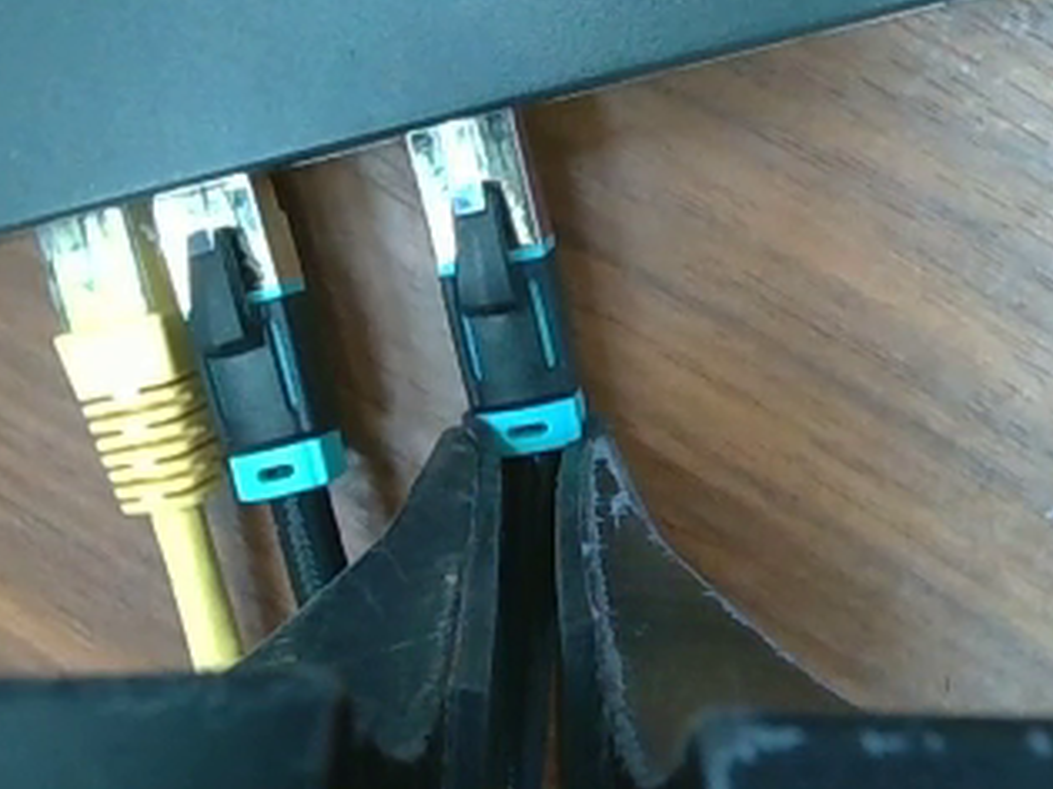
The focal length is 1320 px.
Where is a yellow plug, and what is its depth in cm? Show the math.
Position in the image: (125, 346)
Opposite edges: (101, 456), (210, 422)
Size in the image = sqrt((210 - 101)^2 + (456 - 422)^2) = 114 px
True size ≈ 1.3 cm
Distance = focal length * true size / size in the image = 1320 * 1.3 / 114 = 15.1 cm
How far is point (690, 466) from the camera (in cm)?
15.1
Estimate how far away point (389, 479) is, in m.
0.158
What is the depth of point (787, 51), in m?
0.143
